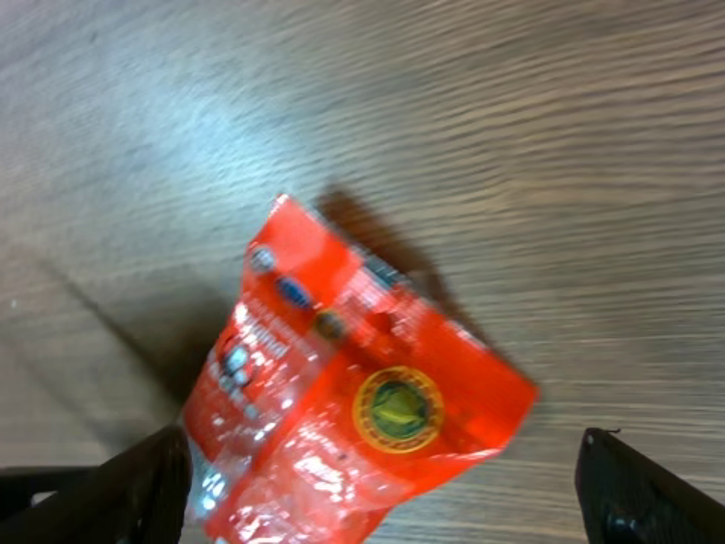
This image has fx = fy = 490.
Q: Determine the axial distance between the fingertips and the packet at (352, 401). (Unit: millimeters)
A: 61 mm
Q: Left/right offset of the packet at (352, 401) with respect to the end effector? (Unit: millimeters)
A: 11 mm left
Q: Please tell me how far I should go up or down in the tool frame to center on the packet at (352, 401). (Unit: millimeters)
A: 38 mm down
